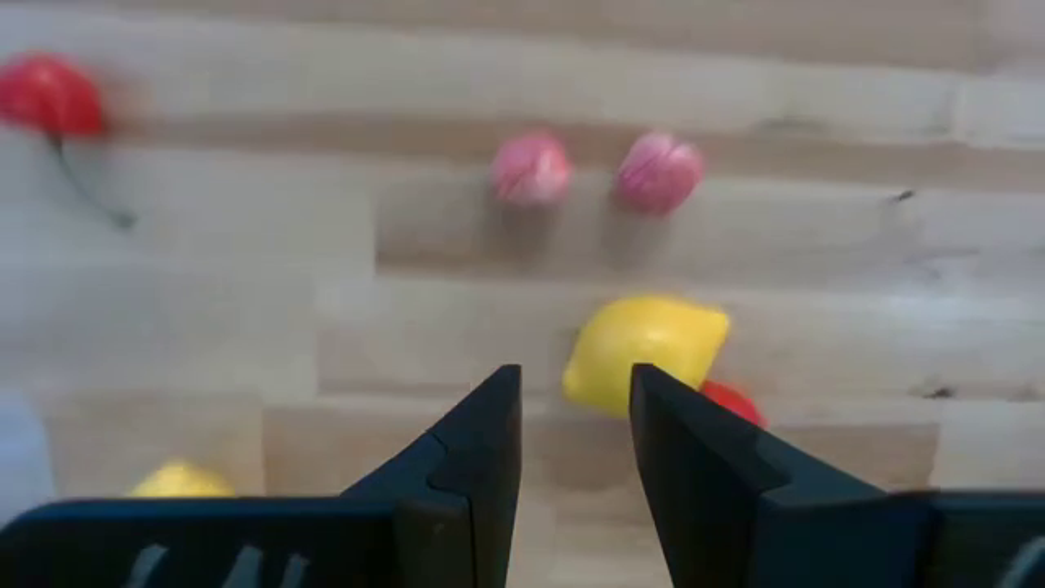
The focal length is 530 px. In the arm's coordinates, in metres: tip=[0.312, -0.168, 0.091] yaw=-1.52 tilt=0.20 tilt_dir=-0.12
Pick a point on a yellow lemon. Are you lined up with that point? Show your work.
Yellow lemon: pixel (665, 332)
Going straight down, the gripper lands at: (549, 300)
Gap right in the picture: about 0.037 m
Gap up in the picture: about -0.005 m
Picture right, in the arm's axes = (cos(yaw), sin(yaw)) = (cos(-1.52), sin(-1.52)) = (0.051, -0.999)
Picture up, in the arm's axes = (-sin(yaw), cos(yaw)) = (0.999, 0.051)
Move = gap right * picture right + gap up * picture up = 0.037 * (0.051, -0.999) + (-0.005) * (0.999, 0.051) = (-0.003, -0.037) m
New position = tip + move = (0.312, -0.168) + (-0.003, -0.037) = (0.309, -0.205) m
Distance to move = sqrt((-0.003)^2 + (-0.037)^2) = 0.037 m
Lined up (within 0.02 m)? 0.037 >= 0.02, so no
